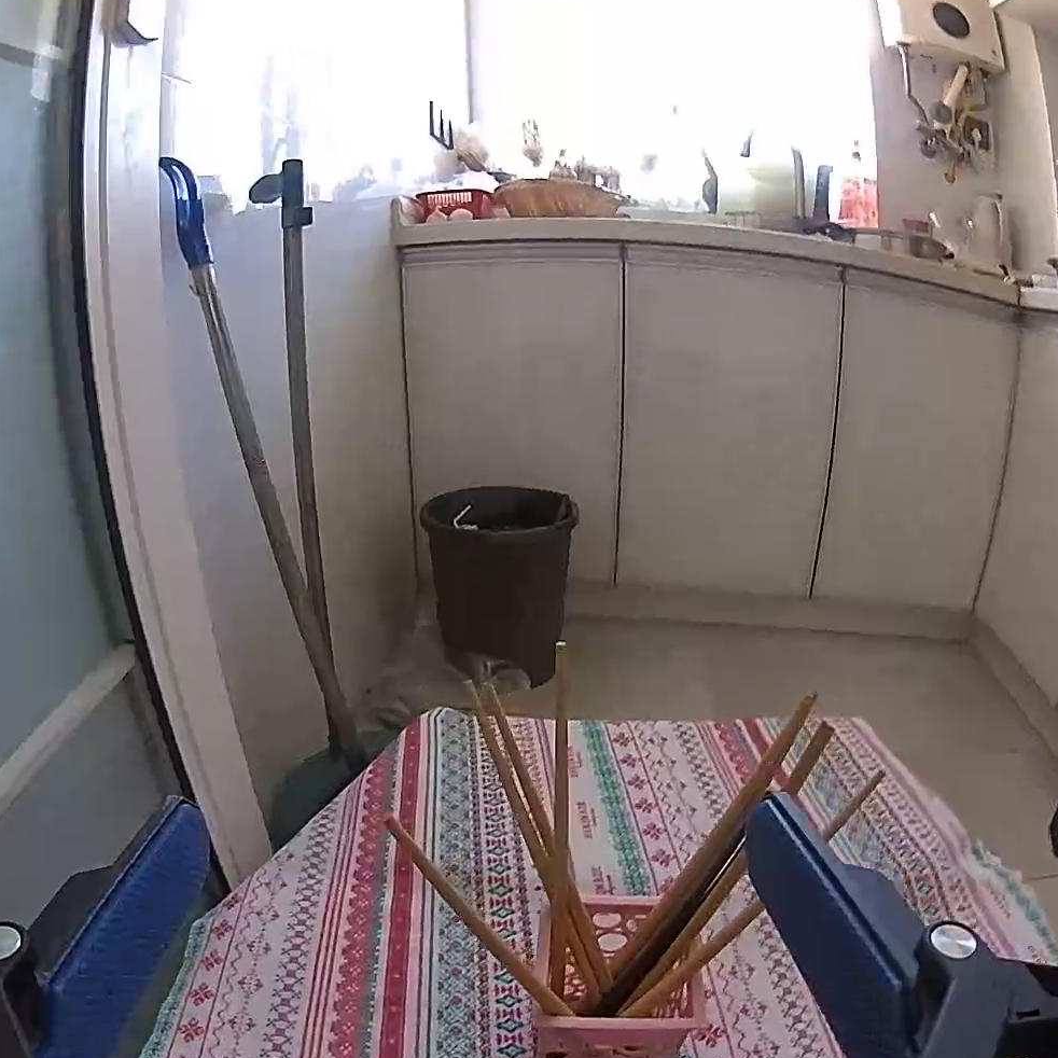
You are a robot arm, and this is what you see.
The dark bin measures 21.9 cm across.
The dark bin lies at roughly 98.9 cm from the camera.
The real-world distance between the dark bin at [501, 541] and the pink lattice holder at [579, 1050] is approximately 79.3 cm.
